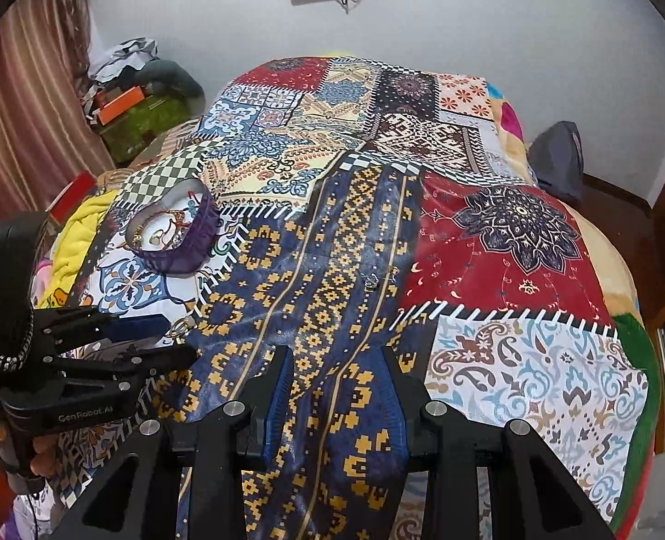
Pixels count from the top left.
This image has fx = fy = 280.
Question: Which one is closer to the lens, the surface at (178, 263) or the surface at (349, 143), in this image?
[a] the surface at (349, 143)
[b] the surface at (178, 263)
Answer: b

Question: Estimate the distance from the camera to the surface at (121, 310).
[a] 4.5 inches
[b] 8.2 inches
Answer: b

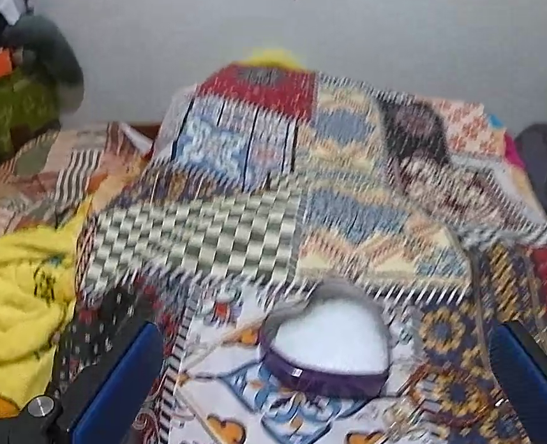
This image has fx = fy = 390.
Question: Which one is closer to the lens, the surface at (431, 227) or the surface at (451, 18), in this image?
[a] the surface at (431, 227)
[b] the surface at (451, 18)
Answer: a

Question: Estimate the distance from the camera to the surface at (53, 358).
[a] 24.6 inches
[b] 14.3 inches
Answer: b

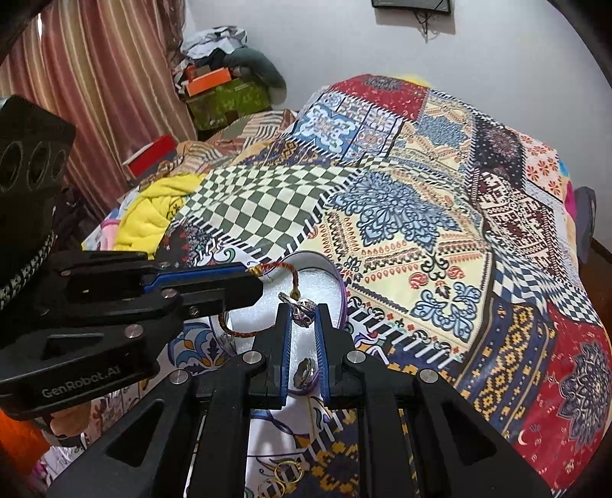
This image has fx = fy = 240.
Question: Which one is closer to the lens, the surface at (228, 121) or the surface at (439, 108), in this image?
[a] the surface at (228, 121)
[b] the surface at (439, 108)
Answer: b

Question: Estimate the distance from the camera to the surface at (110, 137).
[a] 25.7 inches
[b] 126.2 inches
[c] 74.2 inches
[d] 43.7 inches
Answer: d

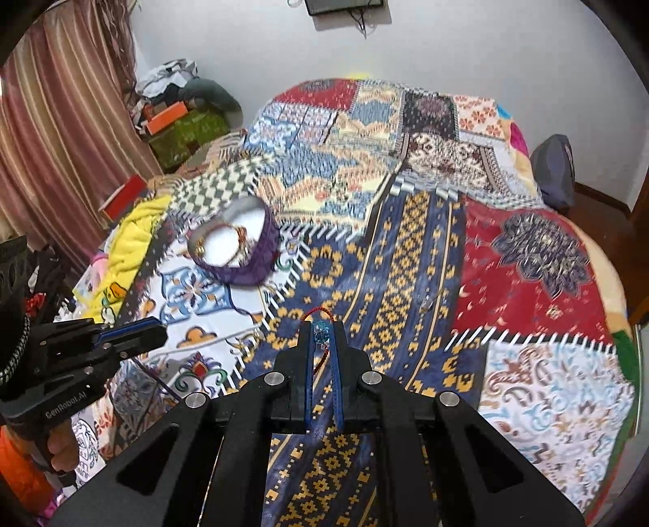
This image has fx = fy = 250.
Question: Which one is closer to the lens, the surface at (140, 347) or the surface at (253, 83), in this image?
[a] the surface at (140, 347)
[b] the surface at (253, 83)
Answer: a

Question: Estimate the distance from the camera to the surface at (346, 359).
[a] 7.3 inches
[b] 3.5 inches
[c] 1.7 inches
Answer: b

